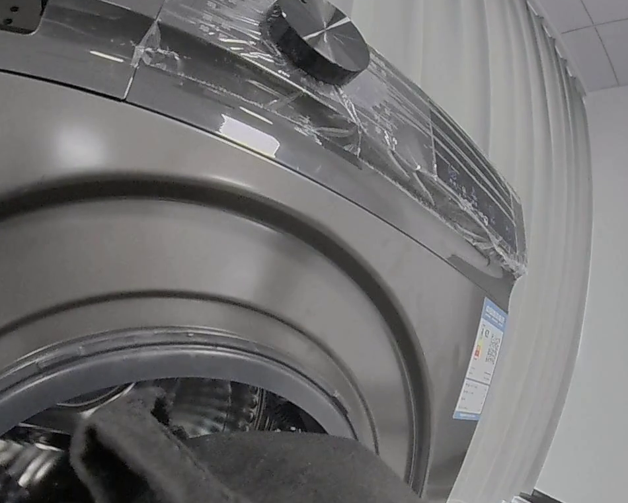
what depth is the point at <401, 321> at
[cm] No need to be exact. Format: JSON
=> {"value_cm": 24}
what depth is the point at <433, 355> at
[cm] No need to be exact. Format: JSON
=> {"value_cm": 26}
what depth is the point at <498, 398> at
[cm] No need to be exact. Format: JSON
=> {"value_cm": 124}
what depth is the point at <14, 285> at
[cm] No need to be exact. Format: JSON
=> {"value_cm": 10}
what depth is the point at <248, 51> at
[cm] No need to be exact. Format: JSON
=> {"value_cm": 16}
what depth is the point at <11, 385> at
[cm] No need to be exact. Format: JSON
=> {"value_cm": 10}
